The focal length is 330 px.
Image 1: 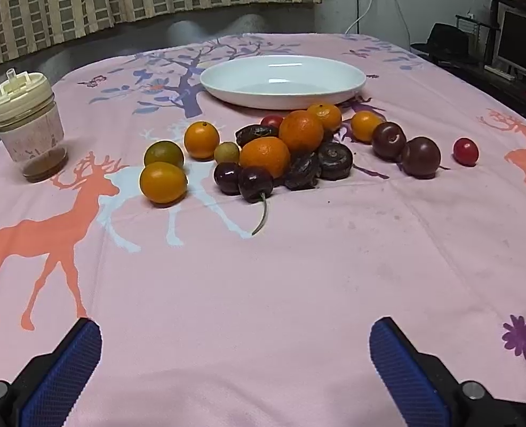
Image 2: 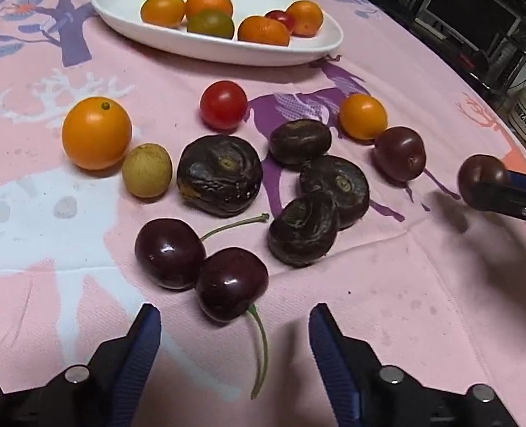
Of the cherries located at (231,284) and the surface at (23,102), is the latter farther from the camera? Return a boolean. True
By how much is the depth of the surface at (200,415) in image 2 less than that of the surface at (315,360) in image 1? 5.9 cm
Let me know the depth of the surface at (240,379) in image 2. 11.9 cm
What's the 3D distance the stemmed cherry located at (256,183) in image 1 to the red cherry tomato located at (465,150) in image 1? 24.6 cm
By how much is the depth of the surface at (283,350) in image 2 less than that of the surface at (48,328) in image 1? 4.7 cm
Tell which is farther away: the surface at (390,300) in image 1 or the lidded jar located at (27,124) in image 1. The lidded jar located at (27,124) in image 1
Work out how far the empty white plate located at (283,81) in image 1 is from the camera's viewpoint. 52.4 cm
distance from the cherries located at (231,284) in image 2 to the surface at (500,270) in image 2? 22.0 cm
